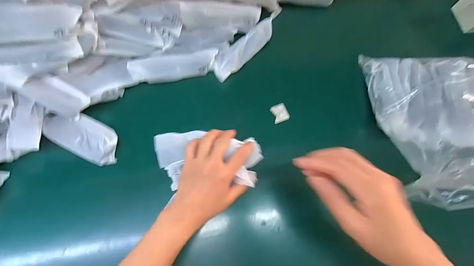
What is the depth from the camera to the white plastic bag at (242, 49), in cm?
42.8
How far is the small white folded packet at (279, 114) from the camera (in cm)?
41.8
